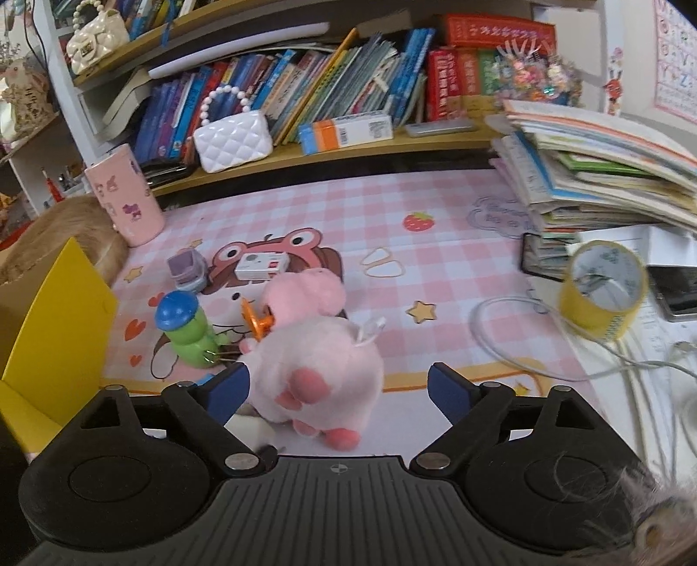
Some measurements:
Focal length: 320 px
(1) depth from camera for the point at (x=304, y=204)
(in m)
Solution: Looks like 0.449 meters.
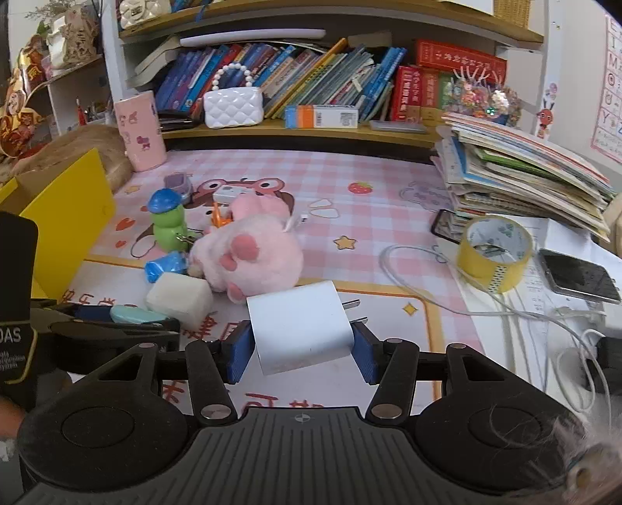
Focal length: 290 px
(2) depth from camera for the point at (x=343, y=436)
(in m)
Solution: Looks like 0.050 meters.
